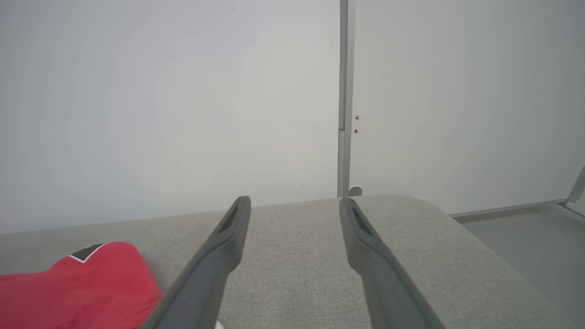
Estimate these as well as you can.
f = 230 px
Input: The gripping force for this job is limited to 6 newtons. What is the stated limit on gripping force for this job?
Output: The gripping force is limited to 6 newtons.
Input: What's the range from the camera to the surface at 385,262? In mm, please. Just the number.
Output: 72
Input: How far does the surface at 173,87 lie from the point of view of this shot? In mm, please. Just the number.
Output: 496
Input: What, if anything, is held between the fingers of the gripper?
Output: Nothing is visibly held between the gripper's fingers.
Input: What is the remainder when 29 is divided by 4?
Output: The remainder is 1.
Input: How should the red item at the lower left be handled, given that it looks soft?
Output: It should be grasped gently by pinching a raised fold between the fingers.
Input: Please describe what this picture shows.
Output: The picture shows two dark gripper fingers above a grey, speckled surface, with a red, soft-looking item at the lower left and pale panels behind.
